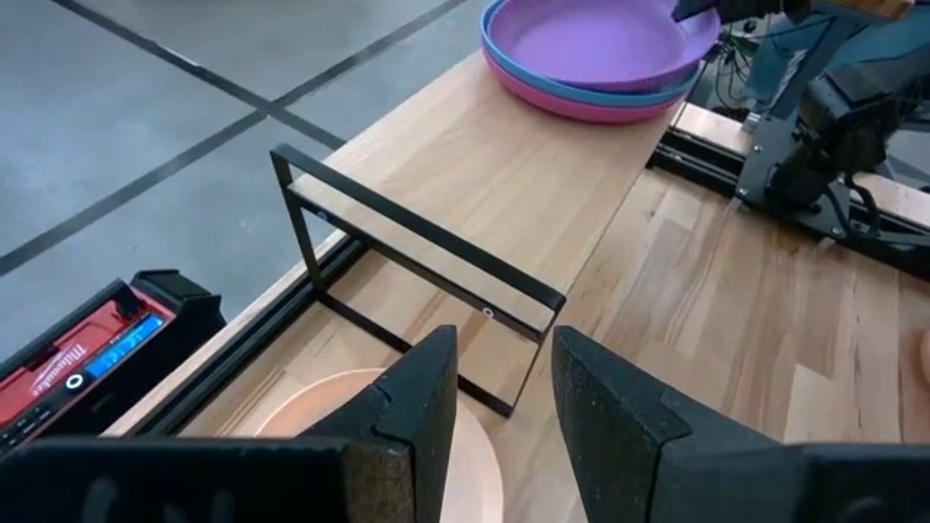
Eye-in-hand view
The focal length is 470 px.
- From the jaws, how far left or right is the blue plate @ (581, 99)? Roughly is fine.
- right 8 cm
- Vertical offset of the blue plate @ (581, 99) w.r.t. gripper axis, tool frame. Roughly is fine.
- up 5 cm
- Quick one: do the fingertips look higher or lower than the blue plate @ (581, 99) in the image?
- lower
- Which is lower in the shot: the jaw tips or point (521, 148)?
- the jaw tips
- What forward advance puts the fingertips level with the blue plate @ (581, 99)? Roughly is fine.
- roughly 29 cm
